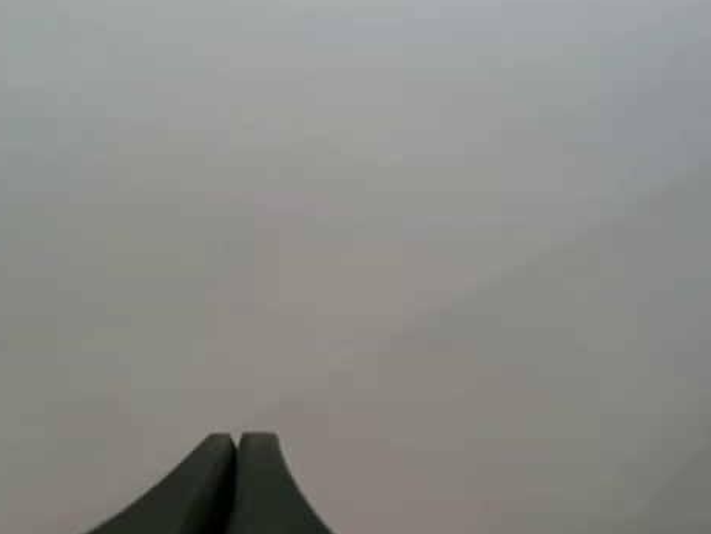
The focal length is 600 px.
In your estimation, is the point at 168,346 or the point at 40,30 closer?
the point at 40,30

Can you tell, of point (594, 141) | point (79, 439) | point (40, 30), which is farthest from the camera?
point (79, 439)

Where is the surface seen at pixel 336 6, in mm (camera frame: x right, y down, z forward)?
(-12, -156, 367)

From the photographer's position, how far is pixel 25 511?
18.57 inches

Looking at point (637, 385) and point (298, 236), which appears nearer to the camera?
point (298, 236)

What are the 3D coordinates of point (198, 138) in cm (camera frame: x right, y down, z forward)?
(-10.2, -8.3, 38.3)

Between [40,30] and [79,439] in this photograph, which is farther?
[79,439]

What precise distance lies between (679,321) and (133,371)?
39.9cm

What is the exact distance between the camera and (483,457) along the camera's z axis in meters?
0.471

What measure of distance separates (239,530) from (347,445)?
1.316 feet

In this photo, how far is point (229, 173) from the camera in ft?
1.284

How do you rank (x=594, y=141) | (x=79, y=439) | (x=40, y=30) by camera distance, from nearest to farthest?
(x=40, y=30) → (x=594, y=141) → (x=79, y=439)

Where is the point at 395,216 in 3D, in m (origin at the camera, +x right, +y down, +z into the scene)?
(0.026, -0.033, 0.408)

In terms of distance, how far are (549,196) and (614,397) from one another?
0.547ft

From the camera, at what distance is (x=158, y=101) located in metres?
0.373

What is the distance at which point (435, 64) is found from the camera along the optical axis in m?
0.381

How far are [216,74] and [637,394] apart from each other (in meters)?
0.379

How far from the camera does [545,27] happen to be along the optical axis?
0.378 meters

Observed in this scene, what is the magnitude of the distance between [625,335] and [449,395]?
0.436 ft

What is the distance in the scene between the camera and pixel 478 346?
1.446 feet

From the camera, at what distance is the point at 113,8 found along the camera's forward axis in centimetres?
35.6

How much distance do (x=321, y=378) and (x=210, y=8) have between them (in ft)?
0.854

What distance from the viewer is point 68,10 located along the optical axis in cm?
35.4
